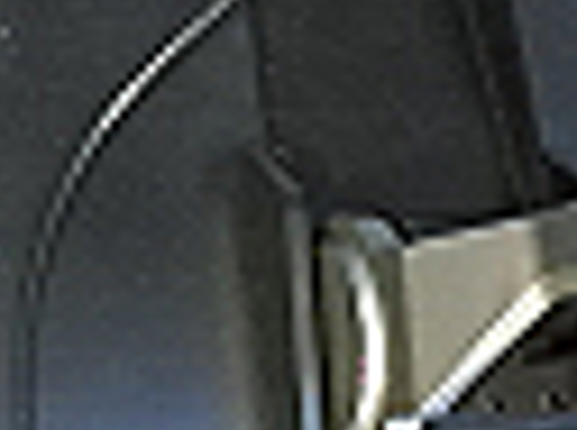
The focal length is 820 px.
Operator: Quick one: depth of the spot at <572, 178>? Give it in mm. Roughly is fine.
Robot: 554
Operator: Give an estimate of the distance between the spot at <370, 105> and the spot at <370, 22>. Give it in mm. Roughly is fine.
Robot: 69
Operator: What depth would a depth sensor at the camera report for the spot at <160, 215>? Give it in mm. Roughly is fine.
Robot: 451
Operator: distance camera the spot at <59, 68>
Give it in mm. Roughly is fine.
Robot: 461
Operator: How far into the scene is the spot at <370, 105>, counting from the camera? Give it in mm. Roughly is fine.
Robot: 557
Operator: Compared with the spot at <178, 59>, is the spot at <480, 160> closer to the camera? (Y/N)
Robot: N
